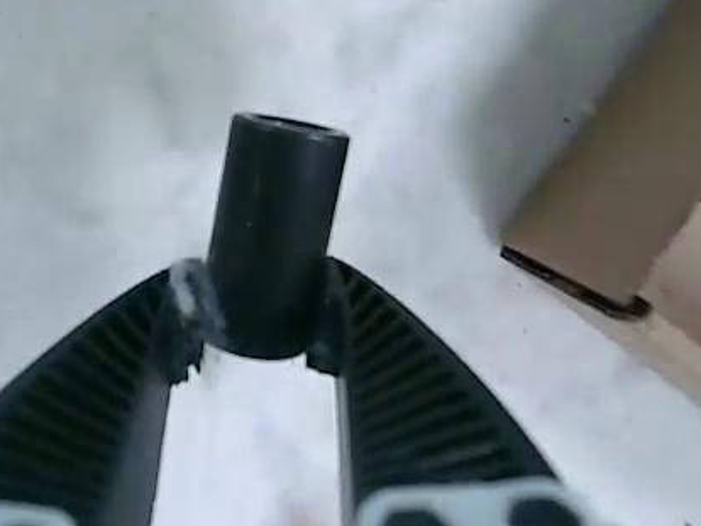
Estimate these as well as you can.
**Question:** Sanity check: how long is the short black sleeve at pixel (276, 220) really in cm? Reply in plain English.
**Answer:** From one end to the other, the short black sleeve at pixel (276, 220) is roughly 3.8 cm.

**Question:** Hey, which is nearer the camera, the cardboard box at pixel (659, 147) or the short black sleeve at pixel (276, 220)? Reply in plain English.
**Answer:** Looking at the cardboard box at pixel (659, 147) and the short black sleeve at pixel (276, 220), what sits nearer the lens is the short black sleeve.

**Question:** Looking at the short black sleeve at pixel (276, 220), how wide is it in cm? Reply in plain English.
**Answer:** The short black sleeve at pixel (276, 220) measures 1.8 cm across.

